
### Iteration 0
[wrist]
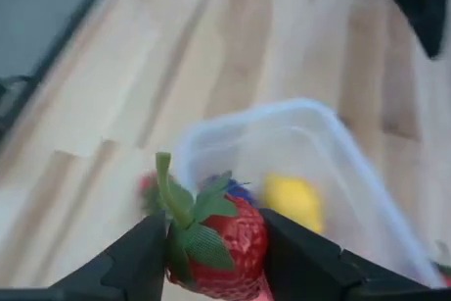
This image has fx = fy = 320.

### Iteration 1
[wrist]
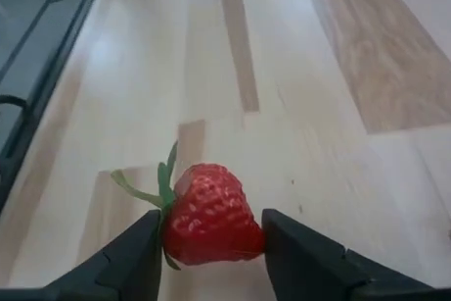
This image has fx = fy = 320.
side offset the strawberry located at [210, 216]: 0.2 centimetres to the left
